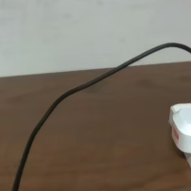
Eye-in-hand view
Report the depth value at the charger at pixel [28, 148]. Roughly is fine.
0.40 meters

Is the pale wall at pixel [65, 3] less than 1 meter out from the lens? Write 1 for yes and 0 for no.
1

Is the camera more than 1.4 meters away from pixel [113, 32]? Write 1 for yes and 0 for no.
0

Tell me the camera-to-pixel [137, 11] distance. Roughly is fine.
0.58 meters

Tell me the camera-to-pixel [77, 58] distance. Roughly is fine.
0.62 meters

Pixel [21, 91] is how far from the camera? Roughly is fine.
0.56 meters

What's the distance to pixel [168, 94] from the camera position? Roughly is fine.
0.50 meters

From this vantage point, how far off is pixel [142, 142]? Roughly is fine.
0.40 meters

